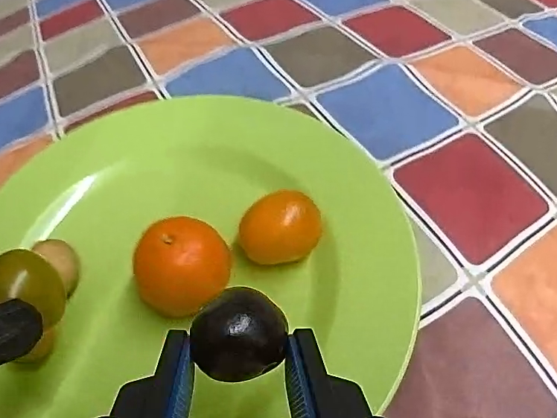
Query: Leave the rightmost of the two items and take the other. Which one gets taken, the dark fruit seen at (238, 332) or the green fruit seen at (23, 276)?
Options: the green fruit | the dark fruit
Result: the green fruit
Query: Counting pixel columns from the left edge, does the green fruit seen at (23, 276) come after the middle column?
Options: no | yes
Result: no
